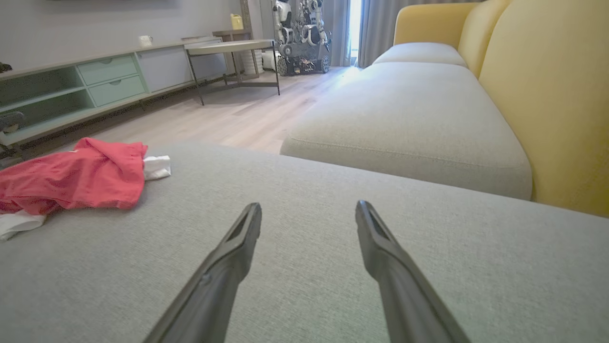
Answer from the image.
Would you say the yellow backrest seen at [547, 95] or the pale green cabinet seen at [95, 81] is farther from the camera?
the pale green cabinet
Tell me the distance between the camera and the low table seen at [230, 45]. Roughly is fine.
77 in
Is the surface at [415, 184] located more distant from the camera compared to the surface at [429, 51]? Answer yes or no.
no
